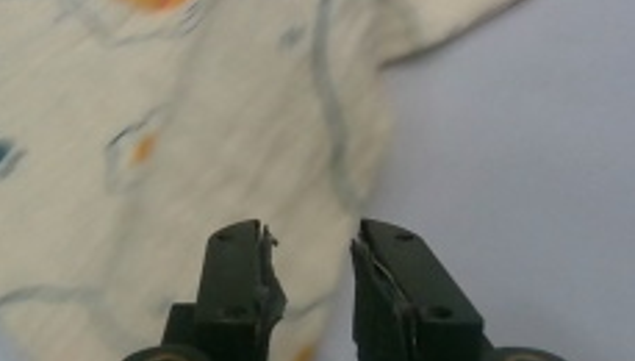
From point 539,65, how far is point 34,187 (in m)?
0.15

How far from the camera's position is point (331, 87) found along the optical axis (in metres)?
0.18

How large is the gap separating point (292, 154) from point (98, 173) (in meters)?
0.06

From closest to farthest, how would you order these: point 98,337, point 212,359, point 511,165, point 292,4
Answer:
point 212,359 → point 98,337 → point 511,165 → point 292,4

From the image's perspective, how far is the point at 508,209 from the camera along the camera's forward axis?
0.16 meters

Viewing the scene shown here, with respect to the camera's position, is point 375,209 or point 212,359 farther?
point 375,209

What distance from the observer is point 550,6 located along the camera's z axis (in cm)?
20.0

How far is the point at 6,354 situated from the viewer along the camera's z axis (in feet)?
0.45

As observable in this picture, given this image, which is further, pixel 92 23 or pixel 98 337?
pixel 92 23

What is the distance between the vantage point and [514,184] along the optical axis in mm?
161

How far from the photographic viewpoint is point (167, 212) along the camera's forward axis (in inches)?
6.22

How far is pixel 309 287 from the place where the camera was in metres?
0.14

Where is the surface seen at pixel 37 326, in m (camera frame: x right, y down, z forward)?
(-0.070, 0.036, 0.142)

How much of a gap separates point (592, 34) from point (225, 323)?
0.16m

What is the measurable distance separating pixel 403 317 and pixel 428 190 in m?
0.09

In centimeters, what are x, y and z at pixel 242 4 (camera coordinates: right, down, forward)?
(-2.5, -5.8, 20.5)

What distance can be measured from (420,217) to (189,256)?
5.9 centimetres

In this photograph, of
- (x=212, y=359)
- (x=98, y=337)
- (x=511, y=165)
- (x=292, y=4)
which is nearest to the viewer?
(x=212, y=359)

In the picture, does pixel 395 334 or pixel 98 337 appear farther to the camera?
pixel 98 337

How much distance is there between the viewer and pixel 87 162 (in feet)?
0.56

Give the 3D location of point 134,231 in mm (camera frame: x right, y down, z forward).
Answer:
(-49, 14, 156)

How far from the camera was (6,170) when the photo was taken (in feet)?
0.56

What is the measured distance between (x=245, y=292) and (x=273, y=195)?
0.08 m
